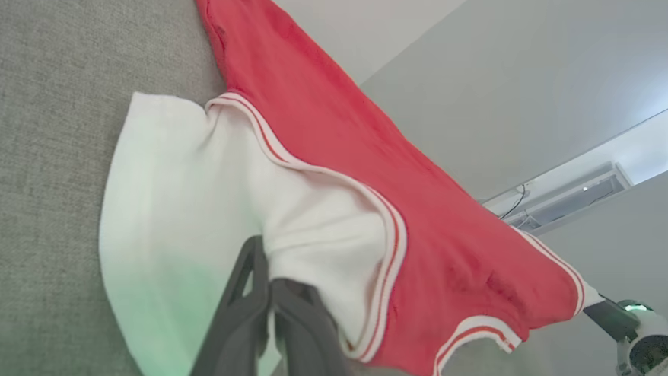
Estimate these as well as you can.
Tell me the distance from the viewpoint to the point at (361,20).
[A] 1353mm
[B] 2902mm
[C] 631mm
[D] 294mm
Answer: [C]
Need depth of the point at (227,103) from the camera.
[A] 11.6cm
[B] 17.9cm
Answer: [B]
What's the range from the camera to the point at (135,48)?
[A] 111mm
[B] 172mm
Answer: [B]
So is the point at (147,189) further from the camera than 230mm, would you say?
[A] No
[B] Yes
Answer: [A]
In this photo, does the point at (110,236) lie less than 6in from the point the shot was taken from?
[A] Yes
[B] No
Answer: [A]
